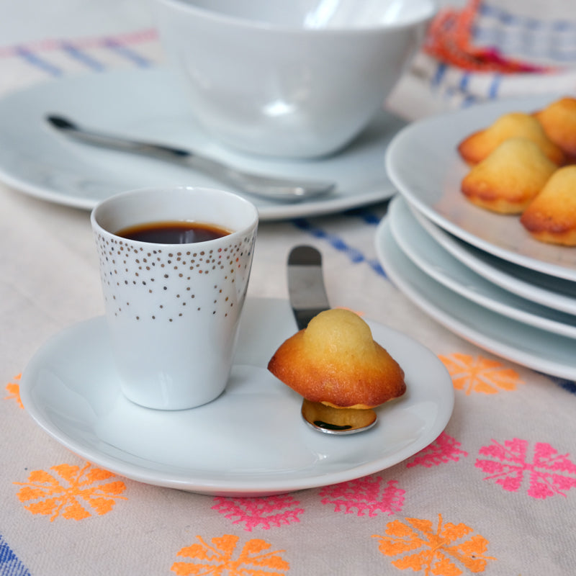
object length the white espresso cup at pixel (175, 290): 8 centimetres.
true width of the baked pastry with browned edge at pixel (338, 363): 5 centimetres.
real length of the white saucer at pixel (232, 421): 15 centimetres.
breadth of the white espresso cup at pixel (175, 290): 5 centimetres.
